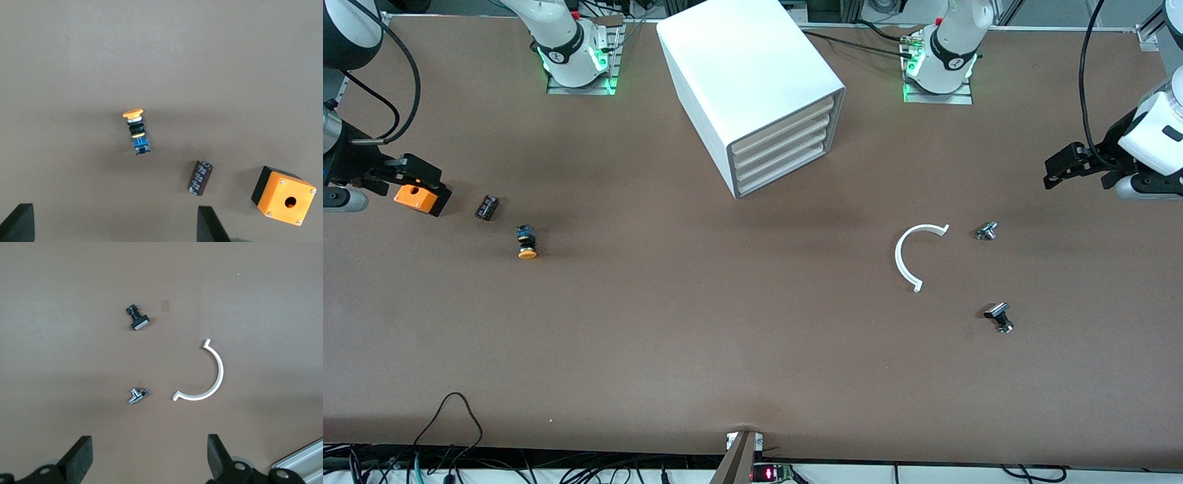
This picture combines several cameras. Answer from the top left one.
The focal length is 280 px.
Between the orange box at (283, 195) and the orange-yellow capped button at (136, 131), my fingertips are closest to the orange-yellow capped button.
